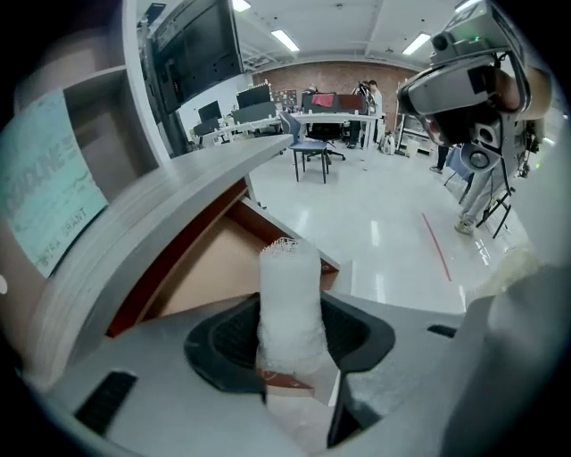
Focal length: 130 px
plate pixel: not in frame
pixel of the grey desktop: <179, 201>
